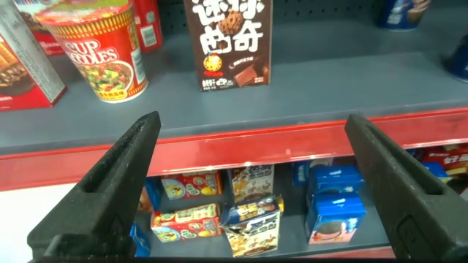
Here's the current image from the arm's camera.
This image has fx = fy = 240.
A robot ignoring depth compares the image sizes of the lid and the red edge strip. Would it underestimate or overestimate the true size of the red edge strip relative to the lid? overestimate
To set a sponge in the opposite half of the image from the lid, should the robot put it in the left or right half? left
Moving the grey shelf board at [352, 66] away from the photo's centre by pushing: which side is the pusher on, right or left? left
